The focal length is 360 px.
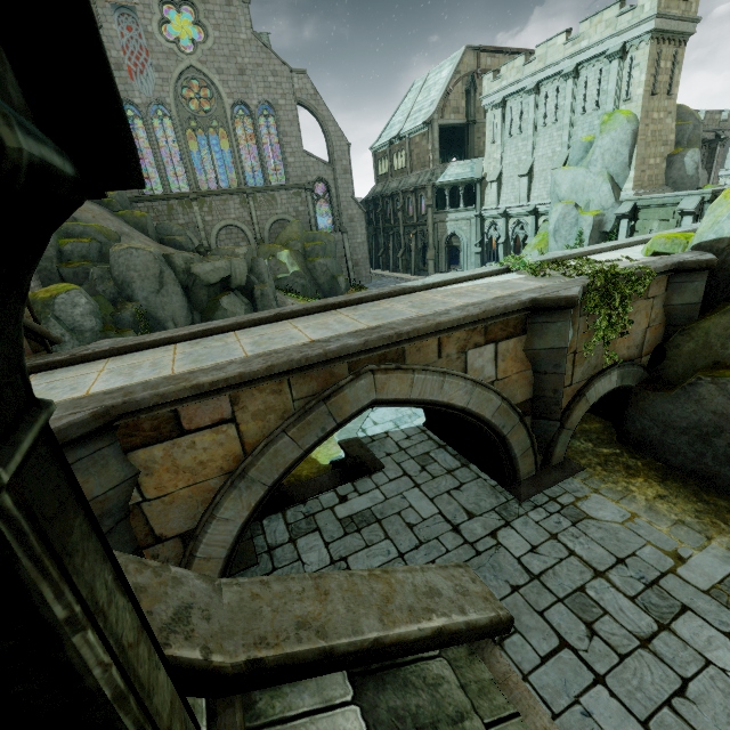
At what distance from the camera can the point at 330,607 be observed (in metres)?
2.37

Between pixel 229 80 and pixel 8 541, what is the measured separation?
4101 centimetres

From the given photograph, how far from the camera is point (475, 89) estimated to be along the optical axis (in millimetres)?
35375

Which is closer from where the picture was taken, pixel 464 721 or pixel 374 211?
pixel 464 721

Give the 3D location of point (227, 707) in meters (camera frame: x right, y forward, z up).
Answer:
(-0.68, 1.80, -1.69)

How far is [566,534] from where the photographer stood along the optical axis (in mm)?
8086

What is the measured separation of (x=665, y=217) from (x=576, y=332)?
65.7ft

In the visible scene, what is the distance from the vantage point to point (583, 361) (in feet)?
30.3

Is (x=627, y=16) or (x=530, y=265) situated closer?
(x=530, y=265)

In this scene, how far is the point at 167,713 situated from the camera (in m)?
1.04

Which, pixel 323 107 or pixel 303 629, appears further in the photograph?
pixel 323 107

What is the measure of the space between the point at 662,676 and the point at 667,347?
8090 mm

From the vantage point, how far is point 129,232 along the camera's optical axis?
85.1 feet

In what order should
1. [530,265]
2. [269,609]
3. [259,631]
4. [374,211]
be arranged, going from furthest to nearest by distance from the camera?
[374,211], [530,265], [269,609], [259,631]

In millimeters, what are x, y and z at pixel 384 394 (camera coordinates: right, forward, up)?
(371, 6789, -541)

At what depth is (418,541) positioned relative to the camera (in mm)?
8367

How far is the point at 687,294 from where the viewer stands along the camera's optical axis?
9867mm

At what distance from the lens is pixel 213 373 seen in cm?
556

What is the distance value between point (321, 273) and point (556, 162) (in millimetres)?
20969

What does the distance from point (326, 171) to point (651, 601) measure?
3957cm

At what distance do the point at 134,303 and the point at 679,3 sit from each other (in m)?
34.9

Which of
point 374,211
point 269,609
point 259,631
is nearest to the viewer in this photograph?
point 259,631

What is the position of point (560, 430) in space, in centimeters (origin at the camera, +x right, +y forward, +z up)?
(510, 952, -171)
